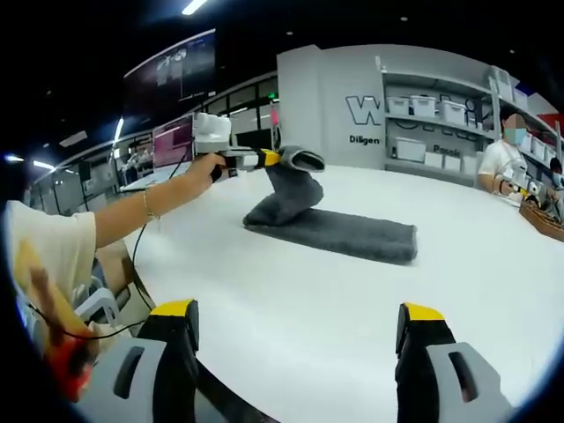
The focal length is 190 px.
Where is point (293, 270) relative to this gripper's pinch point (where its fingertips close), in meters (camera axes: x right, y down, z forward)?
(-0.007, 0.027, 0.162)

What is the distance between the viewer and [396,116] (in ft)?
5.290

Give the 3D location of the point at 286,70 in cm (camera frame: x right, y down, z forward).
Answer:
(-7.8, -246.3, 234.6)

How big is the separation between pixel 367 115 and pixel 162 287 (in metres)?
2.912

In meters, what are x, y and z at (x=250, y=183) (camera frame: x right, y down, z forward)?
(-0.197, -0.172, 0.877)

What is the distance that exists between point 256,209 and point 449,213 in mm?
589

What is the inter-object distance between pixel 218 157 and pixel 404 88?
110.44 inches

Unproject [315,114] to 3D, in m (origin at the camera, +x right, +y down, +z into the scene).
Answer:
(0.377, -1.628, 2.540)

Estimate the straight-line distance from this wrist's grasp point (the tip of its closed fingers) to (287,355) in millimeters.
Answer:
94

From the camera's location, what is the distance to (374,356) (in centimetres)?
14.1

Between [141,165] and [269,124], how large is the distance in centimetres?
307.4

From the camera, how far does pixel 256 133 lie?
3424 mm

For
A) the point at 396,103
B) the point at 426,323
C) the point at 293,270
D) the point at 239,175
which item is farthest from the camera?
the point at 396,103

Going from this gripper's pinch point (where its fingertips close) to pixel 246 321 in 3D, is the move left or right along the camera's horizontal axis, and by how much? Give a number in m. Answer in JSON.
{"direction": "left", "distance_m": 0.067}

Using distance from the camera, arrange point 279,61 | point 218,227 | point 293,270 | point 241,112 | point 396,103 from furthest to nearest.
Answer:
point 241,112, point 279,61, point 396,103, point 218,227, point 293,270

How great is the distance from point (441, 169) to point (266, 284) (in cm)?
230.7

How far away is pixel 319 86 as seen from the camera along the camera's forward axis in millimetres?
2356

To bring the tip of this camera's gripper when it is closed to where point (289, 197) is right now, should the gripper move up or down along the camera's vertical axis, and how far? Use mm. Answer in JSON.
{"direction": "up", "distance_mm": 102}

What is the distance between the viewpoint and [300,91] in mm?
2449

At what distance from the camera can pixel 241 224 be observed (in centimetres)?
46.1

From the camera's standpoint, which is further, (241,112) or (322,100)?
(241,112)

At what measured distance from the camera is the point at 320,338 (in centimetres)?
17.5

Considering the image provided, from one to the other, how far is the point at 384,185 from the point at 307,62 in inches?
109.06

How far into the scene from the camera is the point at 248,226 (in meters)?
0.443

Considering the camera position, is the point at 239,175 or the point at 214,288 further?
the point at 239,175

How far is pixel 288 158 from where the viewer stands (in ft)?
1.188

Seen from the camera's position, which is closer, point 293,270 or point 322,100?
point 293,270
